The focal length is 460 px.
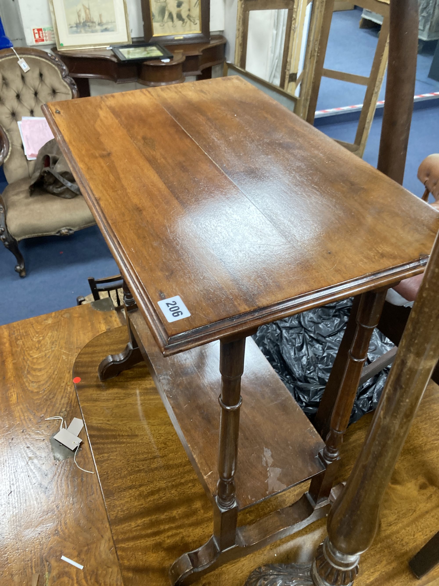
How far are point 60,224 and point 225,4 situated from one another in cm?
197

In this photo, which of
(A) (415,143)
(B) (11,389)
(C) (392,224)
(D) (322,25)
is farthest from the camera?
(A) (415,143)

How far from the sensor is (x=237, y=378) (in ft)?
2.36

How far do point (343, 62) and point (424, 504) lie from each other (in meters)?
4.92

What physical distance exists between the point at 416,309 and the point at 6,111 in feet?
8.93

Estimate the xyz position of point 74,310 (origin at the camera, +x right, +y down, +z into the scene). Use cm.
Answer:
(-61, 7, 192)

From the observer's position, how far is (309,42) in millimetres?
2916

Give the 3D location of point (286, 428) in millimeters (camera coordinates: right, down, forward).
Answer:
(171, 342, 1157)

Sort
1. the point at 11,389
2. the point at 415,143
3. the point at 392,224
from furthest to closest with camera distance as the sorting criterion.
the point at 415,143, the point at 11,389, the point at 392,224

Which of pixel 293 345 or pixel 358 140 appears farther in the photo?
pixel 358 140

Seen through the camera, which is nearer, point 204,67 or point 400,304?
point 400,304

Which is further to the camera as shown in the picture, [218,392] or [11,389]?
[11,389]

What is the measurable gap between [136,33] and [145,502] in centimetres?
296

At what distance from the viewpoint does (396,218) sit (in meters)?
0.74

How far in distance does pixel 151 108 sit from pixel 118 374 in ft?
3.04

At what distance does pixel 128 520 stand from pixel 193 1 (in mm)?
3112

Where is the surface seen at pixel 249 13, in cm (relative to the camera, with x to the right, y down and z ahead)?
(19, -184, 301)

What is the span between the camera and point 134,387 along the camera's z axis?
158cm

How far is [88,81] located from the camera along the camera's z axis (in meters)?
3.10

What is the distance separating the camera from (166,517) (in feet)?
4.11

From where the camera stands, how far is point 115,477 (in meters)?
1.33

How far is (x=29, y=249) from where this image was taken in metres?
2.85

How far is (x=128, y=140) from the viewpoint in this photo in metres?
0.94
